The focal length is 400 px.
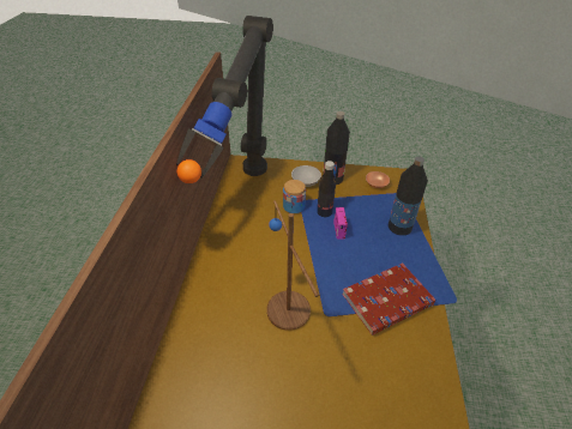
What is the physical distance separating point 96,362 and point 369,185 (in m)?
1.172

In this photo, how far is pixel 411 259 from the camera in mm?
1381

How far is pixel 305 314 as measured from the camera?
1211 millimetres

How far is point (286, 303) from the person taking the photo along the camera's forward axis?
1.237 meters

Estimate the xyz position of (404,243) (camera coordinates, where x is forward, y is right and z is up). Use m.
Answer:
(1.432, 0.422, -0.103)

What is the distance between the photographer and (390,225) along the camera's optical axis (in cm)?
146.9

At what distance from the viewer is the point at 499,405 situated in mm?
1854

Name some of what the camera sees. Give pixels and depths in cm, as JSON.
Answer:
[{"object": "jar", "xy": [294, 197], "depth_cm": 147.2}, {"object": "bottle", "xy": [337, 146], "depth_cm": 153.0}, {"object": "book", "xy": [387, 297], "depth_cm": 123.8}]

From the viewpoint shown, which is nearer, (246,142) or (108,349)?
(108,349)

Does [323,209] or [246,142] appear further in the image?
[246,142]

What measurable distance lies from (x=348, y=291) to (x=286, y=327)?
0.739 feet

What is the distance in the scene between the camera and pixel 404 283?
4.191 ft

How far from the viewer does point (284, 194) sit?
4.886 ft

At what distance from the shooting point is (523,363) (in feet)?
6.551

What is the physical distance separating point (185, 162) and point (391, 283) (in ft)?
2.399

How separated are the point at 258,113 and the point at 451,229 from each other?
1.696 m

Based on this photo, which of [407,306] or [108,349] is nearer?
[108,349]

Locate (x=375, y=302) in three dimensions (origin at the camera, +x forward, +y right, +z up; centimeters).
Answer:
(122.6, 27.2, -26.6)
